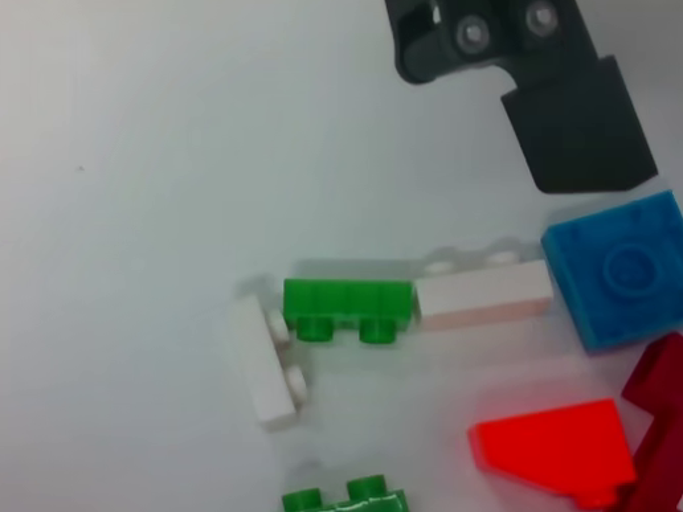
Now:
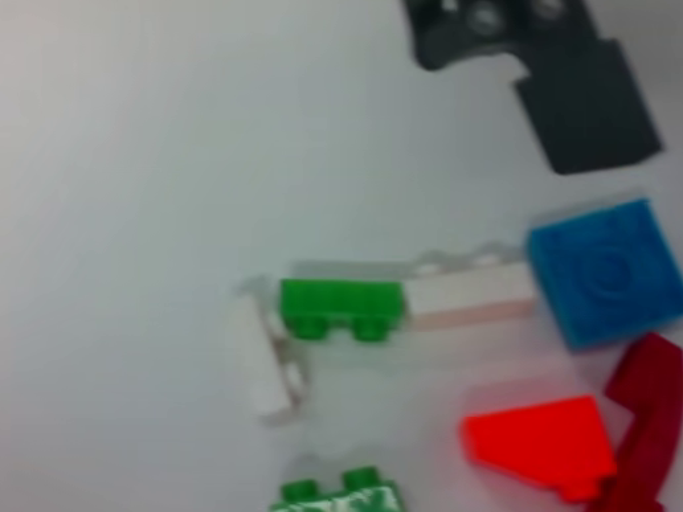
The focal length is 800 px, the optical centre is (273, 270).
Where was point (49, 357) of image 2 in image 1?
[40, 359]
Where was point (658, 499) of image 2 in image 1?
[679, 507]
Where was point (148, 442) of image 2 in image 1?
[144, 448]
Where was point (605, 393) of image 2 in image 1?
[625, 396]
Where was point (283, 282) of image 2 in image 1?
[287, 282]
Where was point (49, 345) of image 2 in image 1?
[40, 346]
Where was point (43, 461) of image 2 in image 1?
[33, 468]
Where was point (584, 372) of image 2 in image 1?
[603, 374]
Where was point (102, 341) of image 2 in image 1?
[96, 342]
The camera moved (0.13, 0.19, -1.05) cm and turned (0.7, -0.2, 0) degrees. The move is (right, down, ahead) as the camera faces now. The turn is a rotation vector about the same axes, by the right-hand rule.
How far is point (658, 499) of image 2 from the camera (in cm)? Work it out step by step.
Match in image 1: (679, 507)
Lens distortion: small
Corrected for the turn = (679, 507) rotated by (-0.7, 0.2, 0) degrees = (684, 518)
Parallax in x = 684 - 658 = 26 px
Pixels from centre = 684 - 273 = 411 px
Depth = (focal length * move right - pixels from centre * move ahead) / parallax = (800 * 0.13 - 411 * (-1.05)) / 26 = (104 - (-431.55)) / 26 = 535.55 / 26 = 20.6 cm
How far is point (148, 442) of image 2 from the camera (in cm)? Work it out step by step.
Match in image 1: (144, 448)
Lens distortion: small
Corrected for the turn = (144, 448) rotated by (-0.7, 0.2, 0) degrees = (147, 458)
Parallax in y = 458 - 442 = 16 px
Pixels from centre = 458 - 270 = 188 px
Depth = (focal length * move down - pixels from centre * move ahead) / parallax = (800 * 0.19 - 188 * (-1.05)) / 16 = (152 - (-197.4)) / 16 = 349.4 / 16 = 21.8 cm
